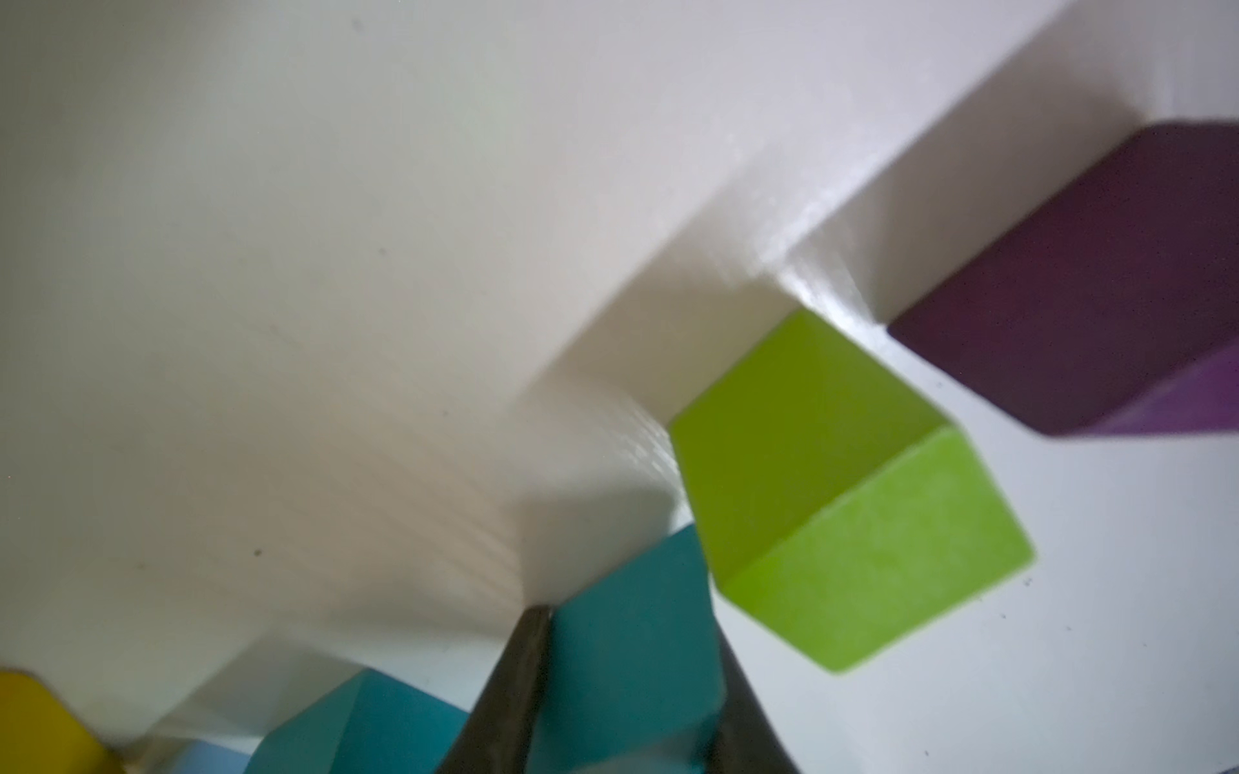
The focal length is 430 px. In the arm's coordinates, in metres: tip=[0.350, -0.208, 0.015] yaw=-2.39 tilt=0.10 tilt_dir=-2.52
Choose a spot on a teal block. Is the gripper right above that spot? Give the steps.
Teal block: at (632, 670)
Where the gripper would land: (617, 614)
Gap right in the image ≈ 0.001 m
Gap up in the image ≈ 0.017 m (as if seen from straight overhead; perspective puts the point's pixel below the landing spot)
Image right, in the arm's axes = (cos(yaw), sin(yaw)) = (cos(-2.39), sin(-2.39)) = (-0.731, -0.683)
Image up, in the arm's axes = (-sin(yaw), cos(yaw)) = (0.683, -0.731)
Move = gap right × image right + gap up × image up = 0.001 × (-0.731, -0.683) + 0.017 × (0.683, -0.731) = (0.011, -0.013) m
Target = tip + move = (0.350, -0.208) + (0.011, -0.013) = (0.361, -0.221) m
Distance to move = √(0.011² + (-0.013)²) = 0.017 m
Lined up (within 0.02 m)? 0.017 < 0.02, so yes
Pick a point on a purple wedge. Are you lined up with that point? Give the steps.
Purple wedge: at (1099, 283)
Where the gripper would land: (617, 614)
Gap right in the image ≈ 0.055 m
Gap up in the image ≈ 0.075 m
Image right, in the arm's axes = (cos(yaw), sin(yaw)) = (cos(-2.39), sin(-2.39)) = (-0.731, -0.683)
Image up, in the arm's axes = (-sin(yaw), cos(yaw)) = (0.683, -0.731)
Move = gap right × image right + gap up × image up = 0.055 × (-0.731, -0.683) + 0.075 × (0.683, -0.731) = (0.011, -0.092) m
Target = tip + move = (0.350, -0.208) + (0.011, -0.092) = (0.361, -0.300) m
Distance to move = √(0.011² + (-0.092)²) = 0.093 m
Lined up (within 0.02 m)? 0.093 ≥ 0.02, so no
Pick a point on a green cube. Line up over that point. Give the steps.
Green cube: at (852, 496)
Where the gripper would land: (617, 614)
Gap right in the image ≈ 0.022 m
Gap up in the image ≈ 0.059 m
Image right, in the arm's axes = (cos(yaw), sin(yaw)) = (cos(-2.39), sin(-2.39)) = (-0.731, -0.683)
Image up, in the arm's axes = (-sin(yaw), cos(yaw)) = (0.683, -0.731)
Move = gap right × image right + gap up × image up = 0.022 × (-0.731, -0.683) + 0.059 × (0.683, -0.731) = (0.024, -0.058) m
Target = tip + move = (0.350, -0.208) + (0.024, -0.058) = (0.374, -0.266) m
Distance to move = √(0.024² + (-0.058)²) = 0.063 m
Lined up before moving (within 0.02 m)? 0.063 ≥ 0.02, so no
